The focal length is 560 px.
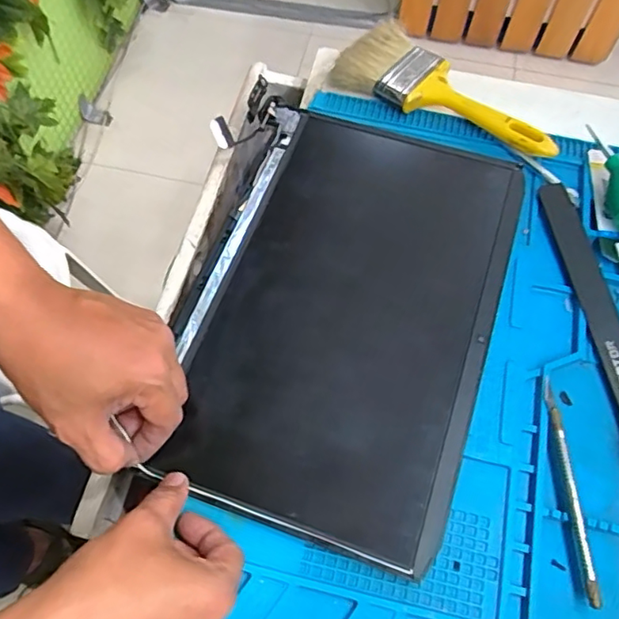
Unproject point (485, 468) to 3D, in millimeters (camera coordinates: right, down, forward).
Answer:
(126, 114, 402)

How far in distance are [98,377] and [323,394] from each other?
164 mm

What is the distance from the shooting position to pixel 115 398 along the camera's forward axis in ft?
1.113

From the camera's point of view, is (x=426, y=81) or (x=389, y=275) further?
(x=426, y=81)

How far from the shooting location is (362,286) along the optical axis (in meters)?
0.461

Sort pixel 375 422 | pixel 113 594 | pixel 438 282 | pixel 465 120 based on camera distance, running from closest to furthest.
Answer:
pixel 113 594
pixel 375 422
pixel 438 282
pixel 465 120

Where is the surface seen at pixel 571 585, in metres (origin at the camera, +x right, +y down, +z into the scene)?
(0.176, 0.185, 0.377)

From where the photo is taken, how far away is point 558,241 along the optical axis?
0.481m

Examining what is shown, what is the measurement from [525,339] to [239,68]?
5.086ft

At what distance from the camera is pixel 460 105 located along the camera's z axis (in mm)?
530

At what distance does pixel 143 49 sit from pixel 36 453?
55.37 inches

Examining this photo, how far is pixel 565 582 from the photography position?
377 mm

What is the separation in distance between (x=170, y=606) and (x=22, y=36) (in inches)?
51.18

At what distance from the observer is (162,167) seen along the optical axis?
4.928 feet

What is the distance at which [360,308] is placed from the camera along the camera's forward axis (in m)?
0.452

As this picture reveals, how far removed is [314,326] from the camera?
44.5 centimetres

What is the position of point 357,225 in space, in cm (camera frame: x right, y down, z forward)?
(4.2, -7.3, 48.8)

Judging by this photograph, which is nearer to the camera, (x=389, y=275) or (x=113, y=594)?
(x=113, y=594)

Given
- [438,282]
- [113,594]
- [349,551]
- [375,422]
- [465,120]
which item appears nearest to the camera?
[113,594]

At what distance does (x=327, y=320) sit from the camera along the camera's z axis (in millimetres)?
448

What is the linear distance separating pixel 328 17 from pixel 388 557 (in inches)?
65.71

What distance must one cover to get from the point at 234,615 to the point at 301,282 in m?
0.245

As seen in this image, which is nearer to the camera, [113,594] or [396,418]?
[113,594]
